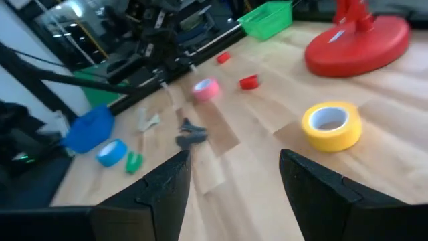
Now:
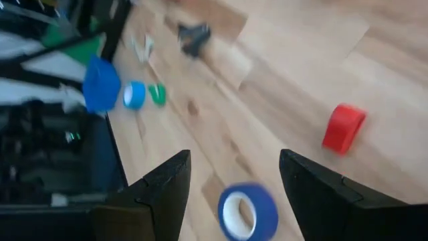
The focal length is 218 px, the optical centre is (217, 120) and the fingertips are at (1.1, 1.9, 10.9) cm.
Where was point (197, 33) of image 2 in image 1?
[195, 133]
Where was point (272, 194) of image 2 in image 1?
out of view
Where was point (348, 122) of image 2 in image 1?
out of view
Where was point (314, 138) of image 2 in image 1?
out of view
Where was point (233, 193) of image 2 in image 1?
out of view
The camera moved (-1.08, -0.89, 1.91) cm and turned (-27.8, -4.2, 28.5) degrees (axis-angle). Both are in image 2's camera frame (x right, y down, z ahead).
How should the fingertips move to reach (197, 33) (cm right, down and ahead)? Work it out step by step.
Same point in image 1: (195, 133)
Lens distortion: small
Without the rotation = (195, 133) rotated by (27.8, 4.2, -28.5) degrees = (191, 32)
Parallax in x = 191 - 197 = -6 px, too small to triangulate
Estimated depth ~ 32.7 cm
Right of the camera ~ -3.1 cm
Down from the camera ~ -13.2 cm
Offset = (right, down, depth) - fingertips = (-3.1, -13.2, 32.7) - (1.1, 1.9, 10.9) = (-4.2, -15.1, 21.8) cm
Would the fingertips close on that exact spot? no
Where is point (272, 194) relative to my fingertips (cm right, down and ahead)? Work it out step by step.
Same point in image 1: out of view, so can't triangulate
Estimated depth ~ 22.3 cm
Right of the camera = (x - centre x) * depth / focal length = (272 - 217) * 22.3 / 218 = 5.6 cm
Down from the camera = (y - centre y) * depth / focal length = (194 - 120) * 22.3 / 218 = 7.6 cm
Offset = (right, down, depth) - fingertips = (5.6, 7.6, 22.3) - (1.1, 1.9, 10.9) = (4.5, 5.7, 11.4) cm
Would the fingertips close on that exact spot? no
